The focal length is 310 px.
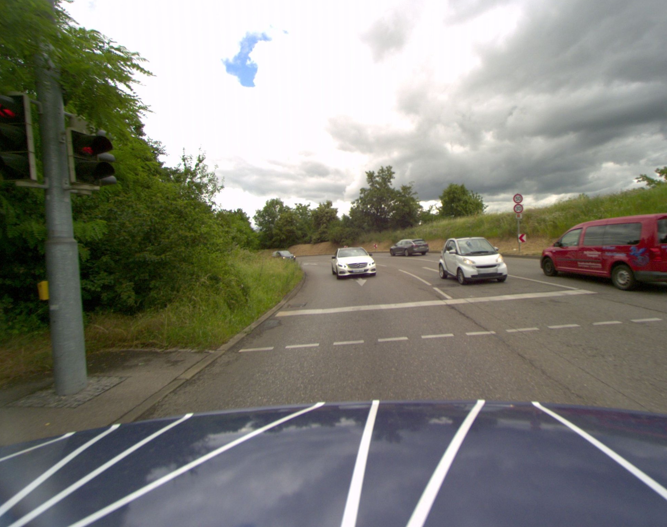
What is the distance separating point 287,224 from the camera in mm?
57529

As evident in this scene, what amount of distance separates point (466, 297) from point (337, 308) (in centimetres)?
343

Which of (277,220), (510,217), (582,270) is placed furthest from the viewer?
(277,220)

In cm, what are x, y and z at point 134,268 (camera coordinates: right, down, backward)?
(-325, 7, -576)

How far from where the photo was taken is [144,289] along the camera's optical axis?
24.0 ft

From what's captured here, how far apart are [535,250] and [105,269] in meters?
20.6

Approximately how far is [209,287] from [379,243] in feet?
121

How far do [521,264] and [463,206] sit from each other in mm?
30806

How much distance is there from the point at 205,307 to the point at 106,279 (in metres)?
1.69

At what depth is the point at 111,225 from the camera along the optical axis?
20.0 feet

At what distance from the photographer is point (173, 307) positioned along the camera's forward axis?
6.15 m

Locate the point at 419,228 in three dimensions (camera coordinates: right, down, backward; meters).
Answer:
(10.91, -4.31, -37.17)

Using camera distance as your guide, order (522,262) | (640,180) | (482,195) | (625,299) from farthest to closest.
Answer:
(482,195) > (640,180) > (522,262) > (625,299)

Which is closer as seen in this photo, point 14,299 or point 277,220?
point 14,299

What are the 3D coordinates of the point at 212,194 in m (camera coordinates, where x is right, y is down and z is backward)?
(-3.34, -1.98, -9.36)

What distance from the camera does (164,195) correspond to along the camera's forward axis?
29.7ft

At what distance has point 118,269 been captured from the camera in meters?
6.04

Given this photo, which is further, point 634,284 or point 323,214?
point 323,214

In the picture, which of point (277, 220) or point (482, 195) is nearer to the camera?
point (482, 195)

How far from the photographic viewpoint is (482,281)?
357 inches

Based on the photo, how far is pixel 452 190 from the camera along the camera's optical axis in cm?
4230

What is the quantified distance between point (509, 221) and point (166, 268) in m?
24.7

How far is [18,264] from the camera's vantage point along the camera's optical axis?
19.1ft
